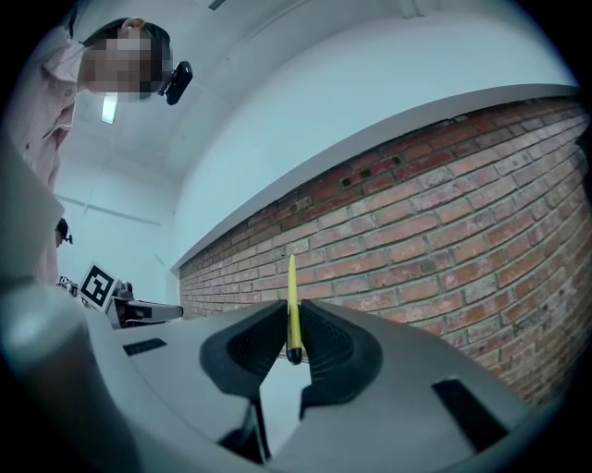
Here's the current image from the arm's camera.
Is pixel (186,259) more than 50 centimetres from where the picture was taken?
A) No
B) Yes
B
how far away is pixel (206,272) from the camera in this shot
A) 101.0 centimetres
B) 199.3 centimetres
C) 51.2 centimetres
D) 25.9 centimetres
A
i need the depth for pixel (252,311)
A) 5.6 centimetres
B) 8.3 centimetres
B
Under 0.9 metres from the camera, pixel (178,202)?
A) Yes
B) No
B
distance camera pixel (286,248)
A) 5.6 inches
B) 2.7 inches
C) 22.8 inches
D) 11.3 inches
C
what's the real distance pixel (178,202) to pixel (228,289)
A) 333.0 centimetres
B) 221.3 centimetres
B
